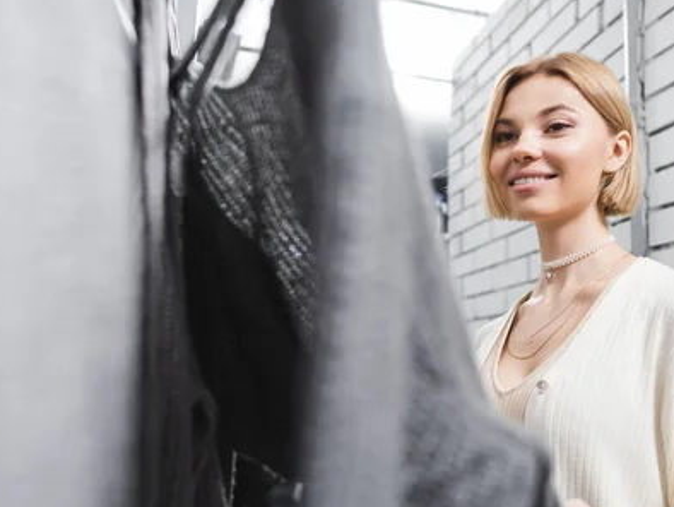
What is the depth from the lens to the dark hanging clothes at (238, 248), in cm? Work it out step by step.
Edge pixels: (272, 23), (292, 477)
Real size across the line of sight ≈ 23.2 cm
Size in the image = √((292 − 272)² + (477 − 23)²) = 454 px
Focal length ≈ 720 px
Distance from the camera = focal length × real size ÷ size in the image = 720 × 23.2 ÷ 454 = 36.8 cm
